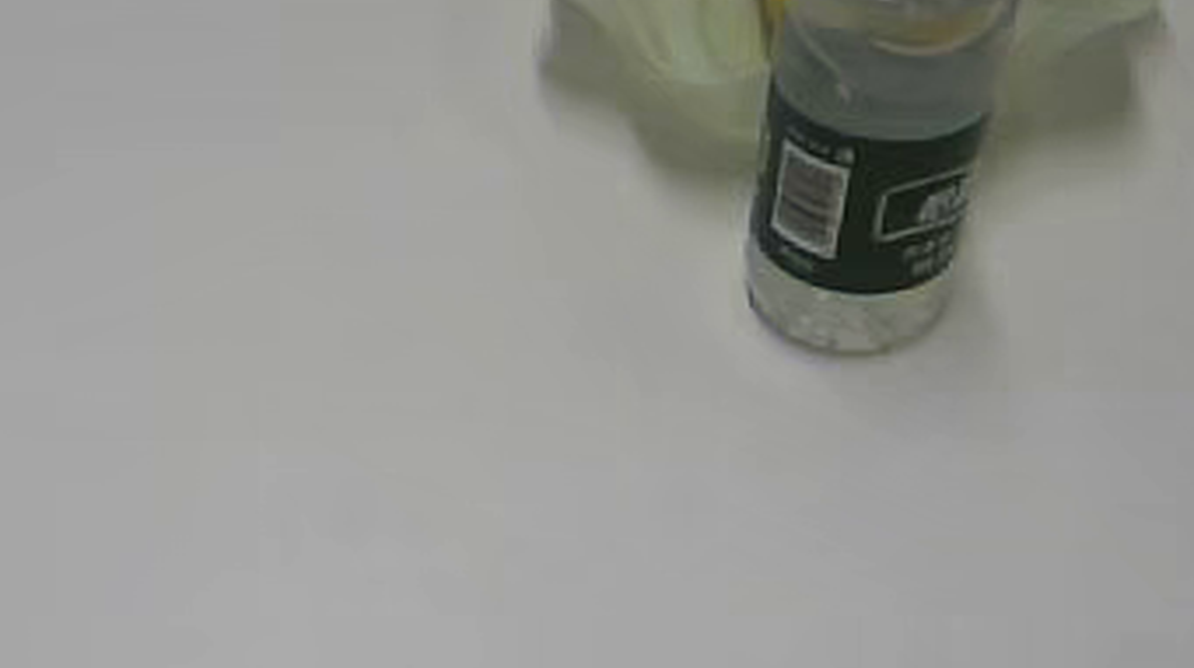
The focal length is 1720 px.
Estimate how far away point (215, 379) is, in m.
0.485
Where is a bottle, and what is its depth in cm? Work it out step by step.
Position in the image: (891, 43)
Edges: (788, 4), (1003, 54)
Apparent size = √((1003 - 788)² + (54 - 4)²) = 221 px
Actual size ≈ 5.4 cm
Depth = focal length · actual size / apparent size = 1720 · 5.4 / 221 = 42.0 cm
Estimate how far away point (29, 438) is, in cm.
47.0
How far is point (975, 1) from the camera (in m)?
0.412
